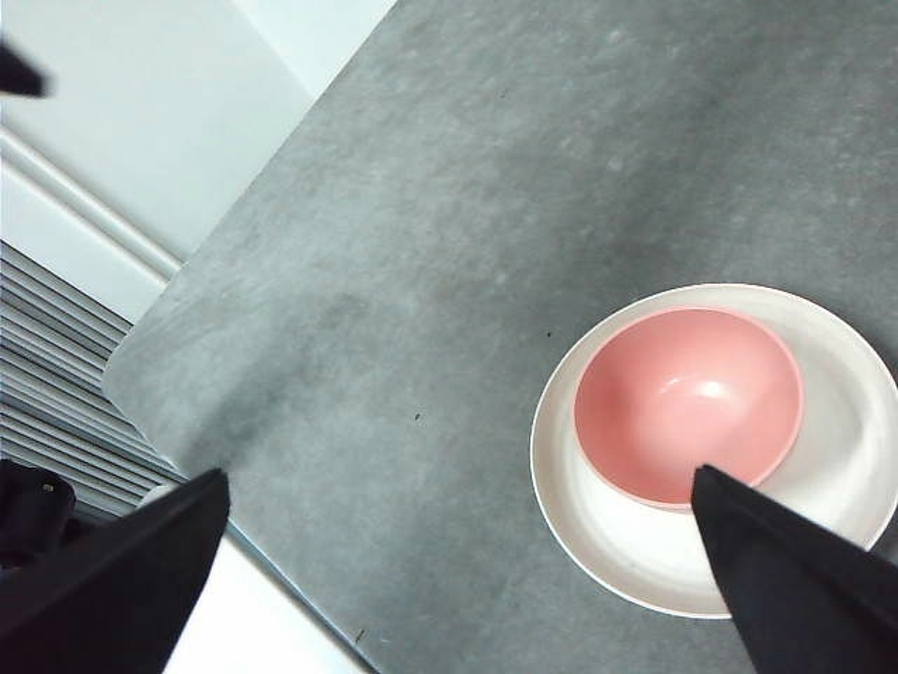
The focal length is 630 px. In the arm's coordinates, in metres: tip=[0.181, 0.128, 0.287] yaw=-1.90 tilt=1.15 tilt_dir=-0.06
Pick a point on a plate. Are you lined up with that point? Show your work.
Plate: pixel (618, 549)
Where the gripper would land, going straight down: below the image
Gap right in the image ≈ -0.045 m
Gap up in the image ≈ 0.086 m
Image right, in the arm's axes = (cos(yaw), sin(yaw)) = (cos(-1.90), sin(-1.90)) = (-0.323, -0.946)
Image up, in the arm's axes = (-sin(yaw), cos(yaw)) = (0.946, -0.323)
Move = gap right · image right + gap up · image up = -0.045 · (-0.323, -0.946) + 0.086 · (0.946, -0.323) = (0.096, 0.015) m
New position = tip + move = (0.181, 0.128) + (0.096, 0.015) = (0.277, 0.143) m
Length of the move = √(0.096² + 0.015²) = 0.097 m
Lined up (within 0.02 m)? 0.097 ≥ 0.02, so no
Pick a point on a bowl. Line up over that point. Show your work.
Bowl: pixel (688, 405)
Where the gripper would land, going straight down: below the image
Gap right in the image ≈ 0.014 m
Gap up in the image ≈ 0.165 m
Image right, in the arm's axes = (cos(yaw), sin(yaw)) = (cos(-1.90), sin(-1.90)) = (-0.323, -0.946)
Image up, in the arm's axes = (-sin(yaw), cos(yaw)) = (0.946, -0.323)
Move = gap right · image right + gap up · image up = 0.014 · (-0.323, -0.946) + 0.165 · (0.946, -0.323) = (0.152, -0.067) m
New position = tip + move = (0.181, 0.128) + (0.152, -0.067) = (0.333, 0.061) m
Length of the move = √(0.152² + (-0.067)²) = 0.166 m
Already lined up (within 0.02 m)? 0.166 ≥ 0.02, so no
